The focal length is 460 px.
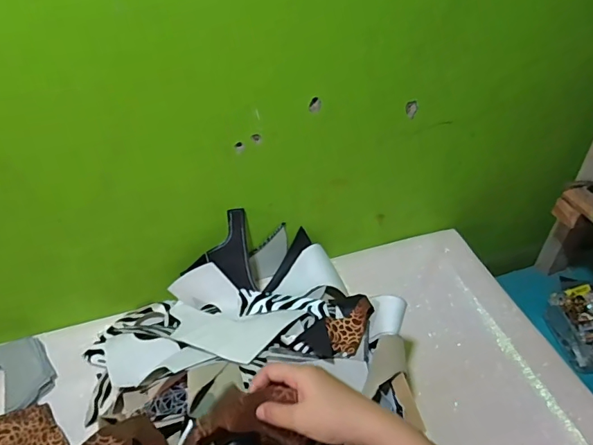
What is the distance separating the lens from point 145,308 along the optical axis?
73.1 centimetres

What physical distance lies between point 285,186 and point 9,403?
476mm

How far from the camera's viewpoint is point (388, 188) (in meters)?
0.757

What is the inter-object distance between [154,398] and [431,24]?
586 millimetres

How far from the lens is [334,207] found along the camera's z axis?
75.5cm

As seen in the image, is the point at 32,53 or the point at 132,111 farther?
the point at 132,111

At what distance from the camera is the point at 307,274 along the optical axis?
74.0cm

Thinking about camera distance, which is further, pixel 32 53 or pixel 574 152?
pixel 574 152

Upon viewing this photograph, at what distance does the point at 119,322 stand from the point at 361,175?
17.30 inches

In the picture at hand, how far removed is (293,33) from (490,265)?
0.672 m

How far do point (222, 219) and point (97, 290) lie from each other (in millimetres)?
229

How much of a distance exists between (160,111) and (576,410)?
25.77 inches

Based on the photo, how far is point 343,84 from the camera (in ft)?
2.027

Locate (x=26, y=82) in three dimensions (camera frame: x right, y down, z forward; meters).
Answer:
(-0.283, -0.147, 0.500)

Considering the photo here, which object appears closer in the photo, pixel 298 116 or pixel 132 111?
pixel 132 111

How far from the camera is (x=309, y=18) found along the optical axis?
55.5 cm

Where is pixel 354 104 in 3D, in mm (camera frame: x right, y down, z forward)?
(80, -161, 639)

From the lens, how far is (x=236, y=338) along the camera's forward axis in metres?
0.591

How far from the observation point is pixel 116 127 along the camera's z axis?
1.827 feet

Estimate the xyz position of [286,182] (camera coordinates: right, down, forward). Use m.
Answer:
(-0.014, -0.058, 0.693)

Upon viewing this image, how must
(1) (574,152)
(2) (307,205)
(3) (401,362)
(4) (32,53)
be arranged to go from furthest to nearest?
(1) (574,152) → (2) (307,205) → (3) (401,362) → (4) (32,53)

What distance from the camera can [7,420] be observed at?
588 mm

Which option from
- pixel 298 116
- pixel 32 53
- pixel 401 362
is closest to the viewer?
pixel 32 53
